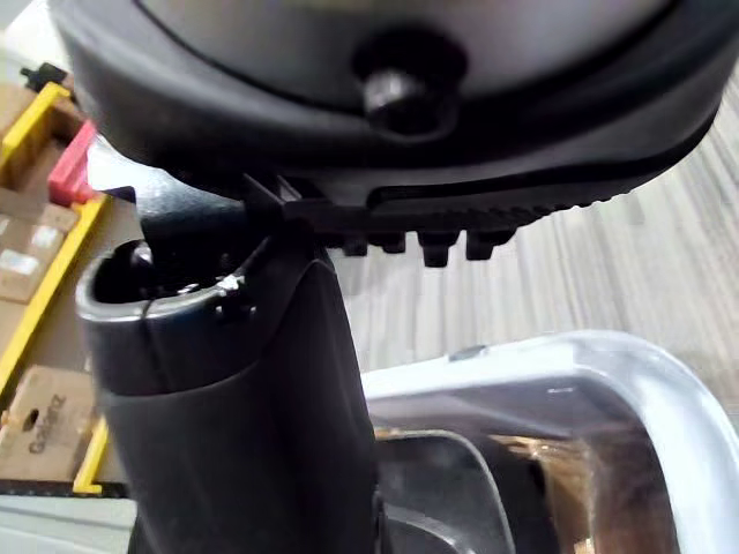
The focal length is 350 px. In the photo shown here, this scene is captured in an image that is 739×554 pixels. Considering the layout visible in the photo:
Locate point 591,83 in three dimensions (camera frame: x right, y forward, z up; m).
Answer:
(0.030, 0.048, 0.028)

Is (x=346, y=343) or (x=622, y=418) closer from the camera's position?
(x=346, y=343)

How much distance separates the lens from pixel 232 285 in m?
0.05

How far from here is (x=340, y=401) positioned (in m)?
0.07

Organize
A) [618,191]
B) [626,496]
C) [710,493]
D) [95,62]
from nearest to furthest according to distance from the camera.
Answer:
[95,62] → [618,191] → [710,493] → [626,496]

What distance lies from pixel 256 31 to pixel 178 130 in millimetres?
20

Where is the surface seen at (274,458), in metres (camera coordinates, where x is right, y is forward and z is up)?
(-0.017, 0.058, -0.029)

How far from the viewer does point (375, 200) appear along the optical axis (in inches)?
2.72

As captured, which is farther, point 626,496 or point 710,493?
point 626,496

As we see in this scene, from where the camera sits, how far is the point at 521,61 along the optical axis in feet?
0.15

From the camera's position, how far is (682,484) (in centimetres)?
12.4

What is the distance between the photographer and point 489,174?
0.199 ft

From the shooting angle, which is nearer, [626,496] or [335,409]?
[335,409]

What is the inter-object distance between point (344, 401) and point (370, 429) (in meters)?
0.02

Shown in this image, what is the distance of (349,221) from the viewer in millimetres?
75

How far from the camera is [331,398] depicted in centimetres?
6.7

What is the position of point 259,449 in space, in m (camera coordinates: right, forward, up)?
(-0.019, 0.057, -0.027)

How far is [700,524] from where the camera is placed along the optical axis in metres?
0.12

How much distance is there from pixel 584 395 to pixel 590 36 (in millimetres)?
167

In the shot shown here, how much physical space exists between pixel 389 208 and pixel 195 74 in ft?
0.13

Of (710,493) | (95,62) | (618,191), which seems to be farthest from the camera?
(710,493)

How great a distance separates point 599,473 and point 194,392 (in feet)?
0.65

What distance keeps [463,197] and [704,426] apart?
14.2cm
